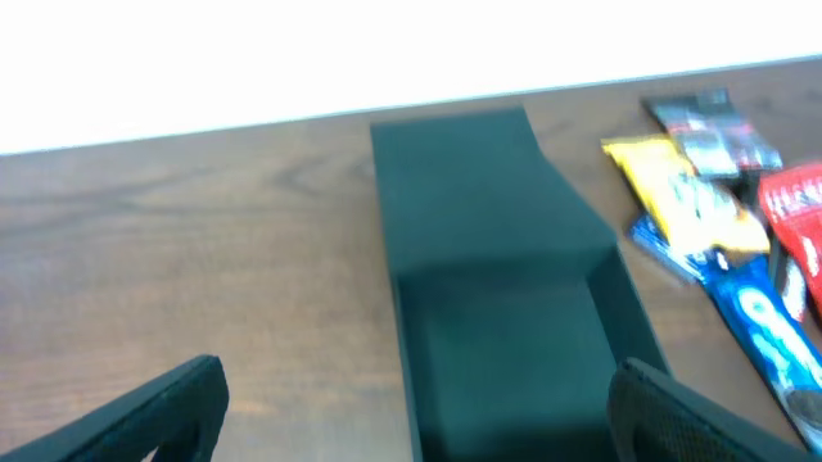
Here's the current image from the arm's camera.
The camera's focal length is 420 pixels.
If the gripper's shell got scuffed by the yellow packet seen at (703,220), which side, left or right in the camera's view, would the scuff least likely be on?
left
If the blue Oreo pack seen at (784,354) were moved across to the opposite side of the gripper, which way would it go in the image, right or left?
left
Does the left half of the photo contain more or less of the yellow packet seen at (703,220) than the right half?
less
